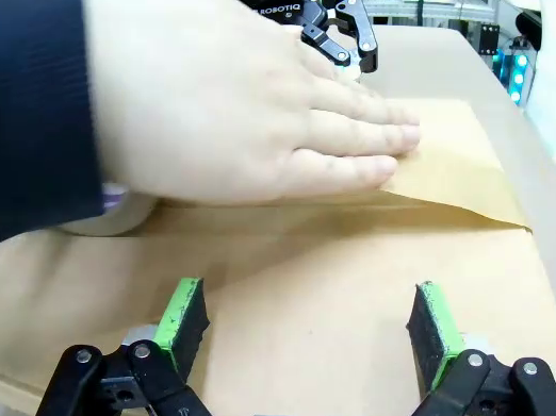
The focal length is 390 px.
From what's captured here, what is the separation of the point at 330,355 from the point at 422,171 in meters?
0.118

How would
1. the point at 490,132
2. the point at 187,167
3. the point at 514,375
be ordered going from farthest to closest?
the point at 490,132
the point at 187,167
the point at 514,375

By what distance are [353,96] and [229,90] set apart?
2.88 inches

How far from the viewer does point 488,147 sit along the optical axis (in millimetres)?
227

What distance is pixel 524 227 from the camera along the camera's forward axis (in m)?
0.176

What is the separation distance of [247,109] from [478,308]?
0.406 feet

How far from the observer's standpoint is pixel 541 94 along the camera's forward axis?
0.514 metres

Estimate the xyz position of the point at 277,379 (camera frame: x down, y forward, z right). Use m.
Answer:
(0.065, 0.136, 0.000)

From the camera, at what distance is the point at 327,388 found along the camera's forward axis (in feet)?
0.431

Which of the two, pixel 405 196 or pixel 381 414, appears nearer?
pixel 381 414

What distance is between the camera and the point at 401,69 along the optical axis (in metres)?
0.555

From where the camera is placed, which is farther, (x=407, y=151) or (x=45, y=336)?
(x=407, y=151)

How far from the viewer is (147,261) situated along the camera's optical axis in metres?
0.189

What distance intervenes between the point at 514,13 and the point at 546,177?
204.6 cm

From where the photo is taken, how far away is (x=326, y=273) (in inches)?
6.72

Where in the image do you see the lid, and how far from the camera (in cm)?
(305, 299), 16.2 cm

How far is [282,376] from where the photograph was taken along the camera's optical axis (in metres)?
0.137

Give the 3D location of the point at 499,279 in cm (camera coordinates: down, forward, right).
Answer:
(3.3, 15.6, 10.1)
